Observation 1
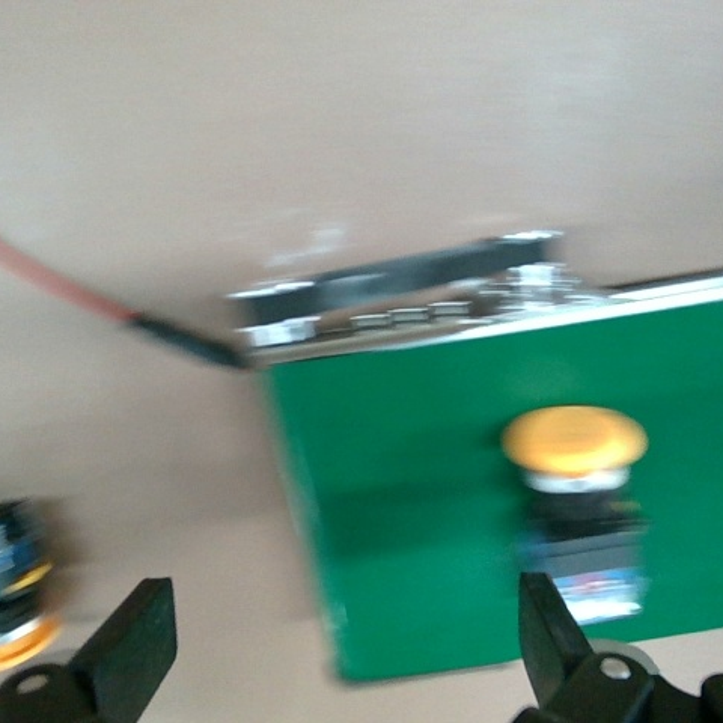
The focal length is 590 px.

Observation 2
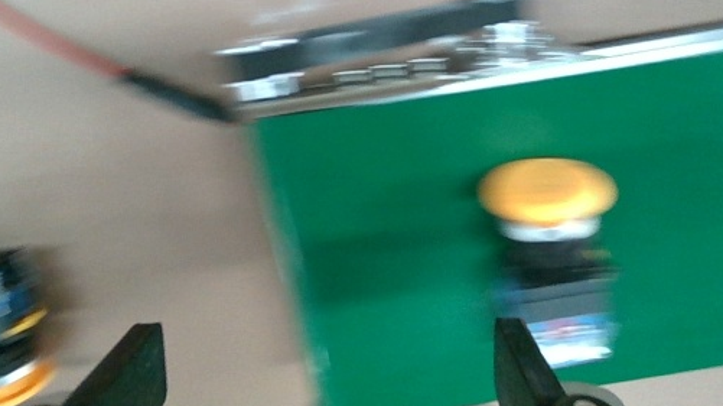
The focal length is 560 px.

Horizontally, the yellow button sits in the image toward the right.
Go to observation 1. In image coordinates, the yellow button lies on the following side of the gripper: right.
